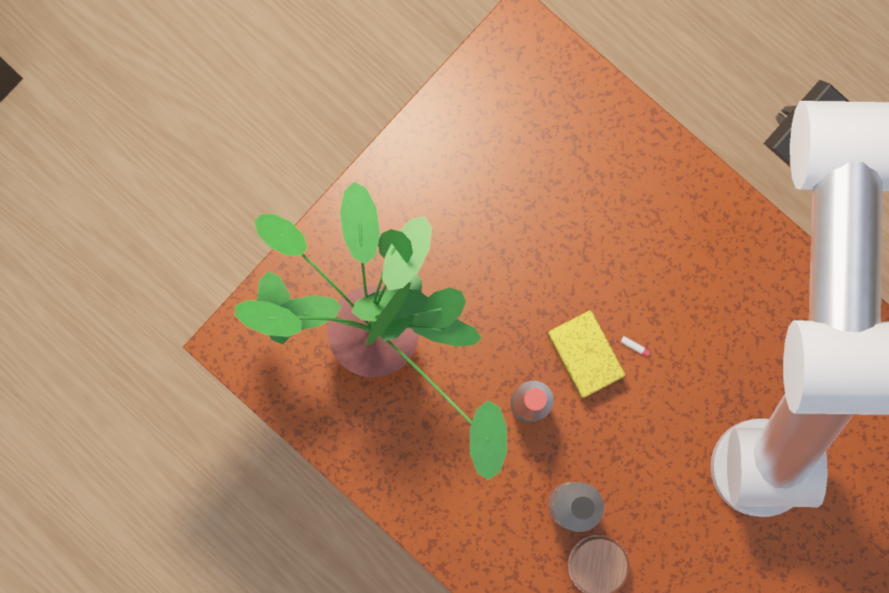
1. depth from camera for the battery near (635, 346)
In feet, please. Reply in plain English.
The camera is 7.4ft from the battery near (635, 346).
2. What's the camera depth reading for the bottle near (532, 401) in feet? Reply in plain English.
I'd say 6.9ft.
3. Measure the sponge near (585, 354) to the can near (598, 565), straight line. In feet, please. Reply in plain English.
Roughly 1.0ft in a straight line.
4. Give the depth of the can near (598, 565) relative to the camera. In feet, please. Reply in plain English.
7.2ft or so.
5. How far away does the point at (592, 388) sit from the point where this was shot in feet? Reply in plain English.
Around 7.3ft.
